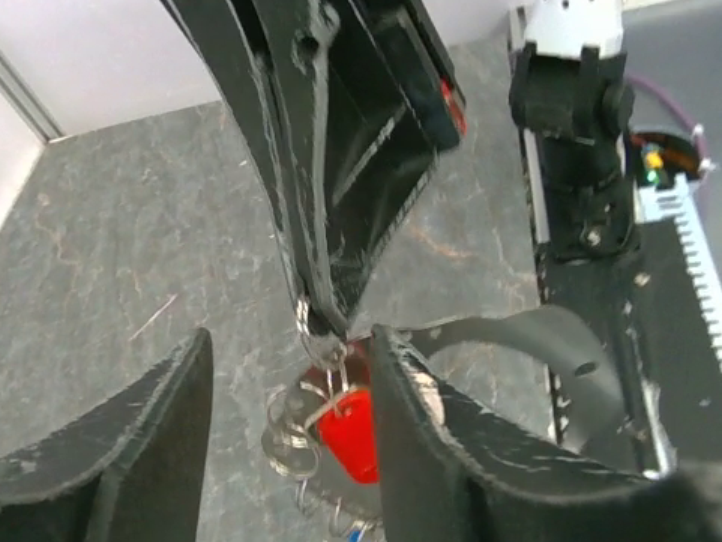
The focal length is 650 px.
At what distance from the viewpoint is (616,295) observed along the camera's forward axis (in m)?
0.545

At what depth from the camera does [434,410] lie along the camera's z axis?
0.098 m

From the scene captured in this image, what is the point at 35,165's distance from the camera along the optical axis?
94.3 centimetres

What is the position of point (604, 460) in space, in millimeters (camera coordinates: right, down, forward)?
(167, 132, 472)

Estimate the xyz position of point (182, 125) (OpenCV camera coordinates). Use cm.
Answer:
(-25.4, -20.6, 89.1)

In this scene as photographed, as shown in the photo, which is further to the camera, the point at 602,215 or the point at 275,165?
the point at 602,215

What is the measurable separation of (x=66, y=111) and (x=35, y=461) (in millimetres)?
1044

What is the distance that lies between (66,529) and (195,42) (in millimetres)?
176

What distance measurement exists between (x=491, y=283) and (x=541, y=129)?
13.8 cm

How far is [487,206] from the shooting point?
0.643m

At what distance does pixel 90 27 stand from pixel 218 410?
59.8 cm

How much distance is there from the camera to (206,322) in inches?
25.67

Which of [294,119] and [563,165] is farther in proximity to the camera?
[563,165]

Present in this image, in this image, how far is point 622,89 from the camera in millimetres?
511

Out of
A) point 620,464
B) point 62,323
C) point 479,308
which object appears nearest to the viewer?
point 620,464

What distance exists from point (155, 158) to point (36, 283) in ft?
0.745

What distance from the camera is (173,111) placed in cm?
92.0

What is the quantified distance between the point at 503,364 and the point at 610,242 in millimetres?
139

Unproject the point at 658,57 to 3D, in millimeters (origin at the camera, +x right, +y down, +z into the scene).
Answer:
(308, -223, 703)

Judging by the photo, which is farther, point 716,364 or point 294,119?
point 716,364

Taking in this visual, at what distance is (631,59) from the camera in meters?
0.713

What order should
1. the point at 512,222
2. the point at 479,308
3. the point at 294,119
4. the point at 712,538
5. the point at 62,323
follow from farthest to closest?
1. the point at 62,323
2. the point at 512,222
3. the point at 479,308
4. the point at 294,119
5. the point at 712,538

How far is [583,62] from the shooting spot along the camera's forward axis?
49.7cm
